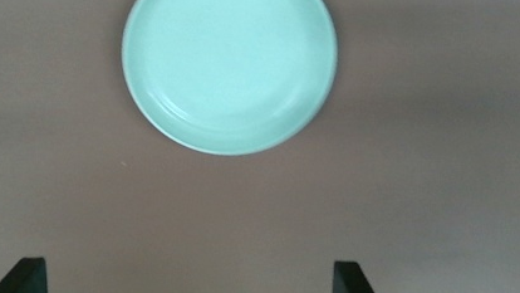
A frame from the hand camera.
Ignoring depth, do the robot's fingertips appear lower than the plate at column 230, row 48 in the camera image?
Yes.
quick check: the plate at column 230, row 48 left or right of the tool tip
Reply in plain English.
Right!
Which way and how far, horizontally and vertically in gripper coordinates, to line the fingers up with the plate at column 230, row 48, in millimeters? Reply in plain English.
Go 17 mm right and 68 mm up.
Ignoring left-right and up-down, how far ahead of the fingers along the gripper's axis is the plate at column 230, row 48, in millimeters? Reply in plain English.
Still 319 mm.
